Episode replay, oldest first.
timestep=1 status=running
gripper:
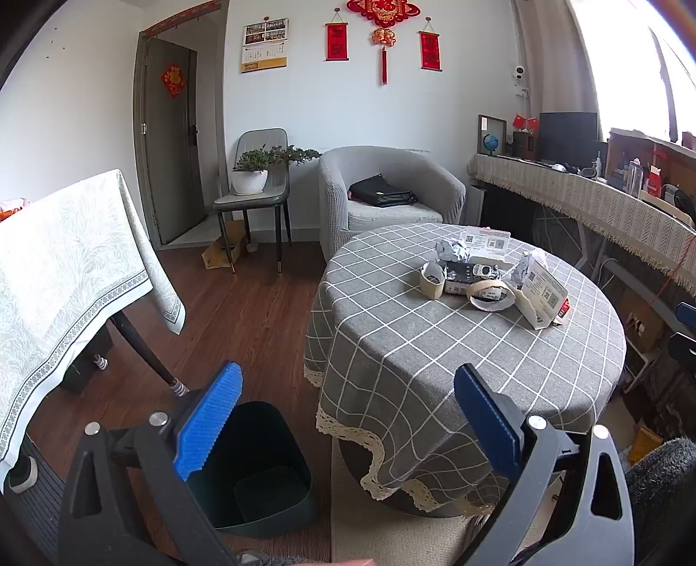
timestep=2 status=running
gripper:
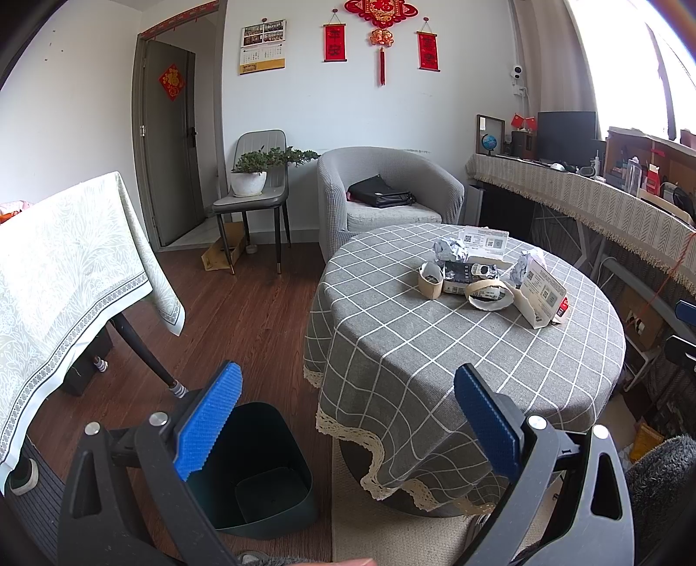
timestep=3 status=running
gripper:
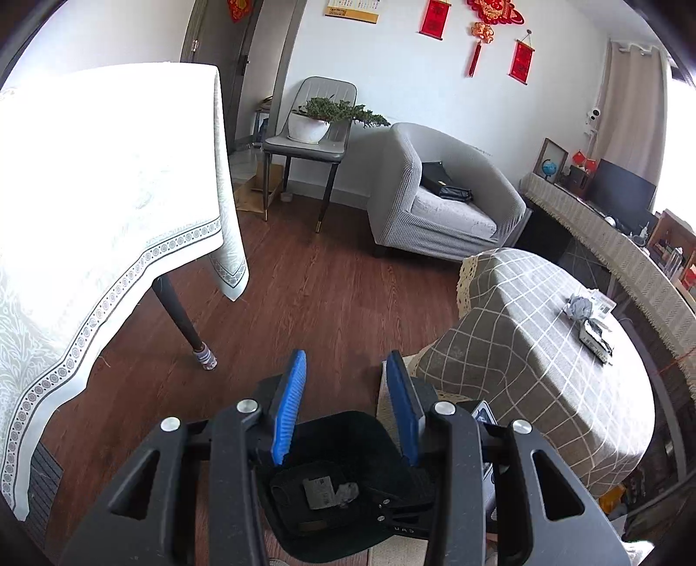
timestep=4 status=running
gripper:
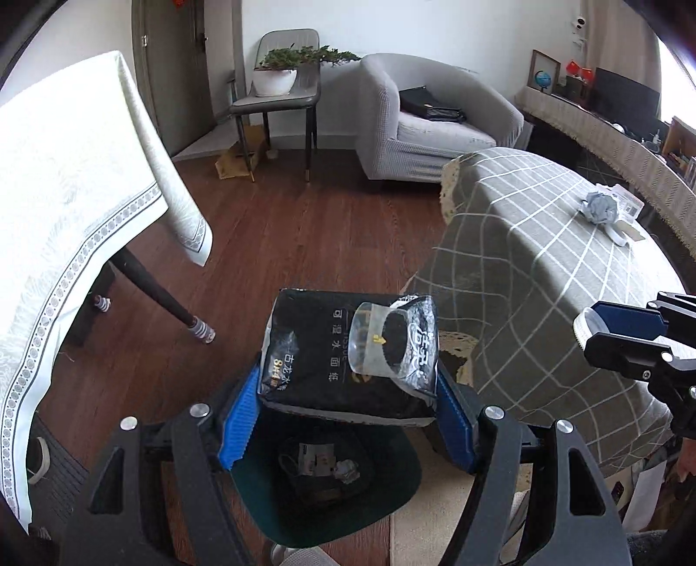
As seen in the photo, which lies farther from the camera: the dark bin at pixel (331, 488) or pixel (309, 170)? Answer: Pixel (309, 170)
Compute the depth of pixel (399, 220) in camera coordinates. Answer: 1.05 metres
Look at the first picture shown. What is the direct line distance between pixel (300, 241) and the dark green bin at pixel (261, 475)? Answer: 1.57 metres
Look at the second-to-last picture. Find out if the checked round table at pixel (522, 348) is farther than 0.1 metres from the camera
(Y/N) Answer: Y
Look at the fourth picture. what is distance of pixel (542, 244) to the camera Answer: 0.18 metres
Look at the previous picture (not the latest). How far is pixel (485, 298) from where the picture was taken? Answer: 0.35 metres
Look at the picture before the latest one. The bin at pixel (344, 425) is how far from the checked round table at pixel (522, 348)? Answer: 0.31 metres
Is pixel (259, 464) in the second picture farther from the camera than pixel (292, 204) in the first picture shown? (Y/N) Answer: N
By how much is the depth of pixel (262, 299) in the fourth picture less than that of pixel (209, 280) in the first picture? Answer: 0.66 metres
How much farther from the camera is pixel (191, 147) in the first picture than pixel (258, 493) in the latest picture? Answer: 1.87 metres
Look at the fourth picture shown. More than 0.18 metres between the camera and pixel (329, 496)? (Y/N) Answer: Y
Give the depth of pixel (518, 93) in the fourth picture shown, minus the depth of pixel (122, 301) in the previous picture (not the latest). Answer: 0.85 metres
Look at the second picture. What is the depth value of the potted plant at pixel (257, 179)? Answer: 1.36 metres
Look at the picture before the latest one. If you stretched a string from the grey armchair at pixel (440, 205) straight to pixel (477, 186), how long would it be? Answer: 0.42 metres
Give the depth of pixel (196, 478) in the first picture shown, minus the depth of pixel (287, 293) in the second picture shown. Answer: -0.95 metres
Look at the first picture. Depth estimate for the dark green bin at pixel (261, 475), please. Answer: 0.53 metres
